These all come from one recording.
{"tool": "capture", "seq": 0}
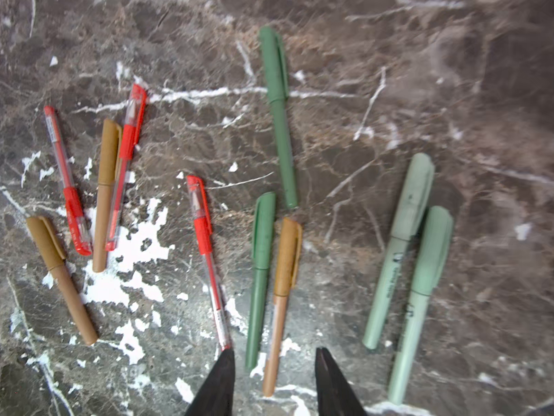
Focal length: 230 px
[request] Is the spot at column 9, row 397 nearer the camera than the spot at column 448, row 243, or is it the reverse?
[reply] Going with the spot at column 448, row 243.
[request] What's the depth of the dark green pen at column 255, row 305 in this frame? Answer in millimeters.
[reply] 190 mm.
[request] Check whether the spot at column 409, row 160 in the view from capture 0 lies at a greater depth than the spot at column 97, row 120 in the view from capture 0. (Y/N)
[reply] N
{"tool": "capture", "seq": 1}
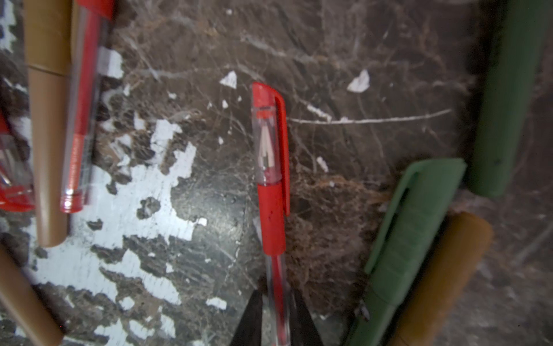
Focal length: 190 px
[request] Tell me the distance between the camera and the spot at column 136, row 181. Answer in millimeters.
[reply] Depth: 95 mm.
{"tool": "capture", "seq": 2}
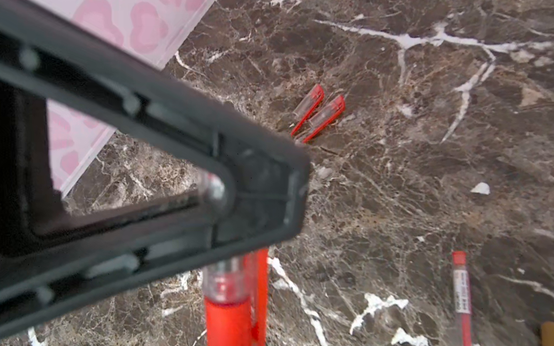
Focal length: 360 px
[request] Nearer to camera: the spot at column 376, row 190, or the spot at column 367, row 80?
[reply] The spot at column 376, row 190, by the look of it.
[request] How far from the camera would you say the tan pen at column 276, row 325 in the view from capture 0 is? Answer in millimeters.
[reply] Close to 187 mm.
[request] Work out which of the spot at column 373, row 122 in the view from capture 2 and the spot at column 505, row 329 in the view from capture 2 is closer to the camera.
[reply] The spot at column 505, row 329 in the view from capture 2 is nearer the lens.
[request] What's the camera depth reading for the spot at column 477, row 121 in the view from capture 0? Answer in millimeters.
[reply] Roughly 169 mm.
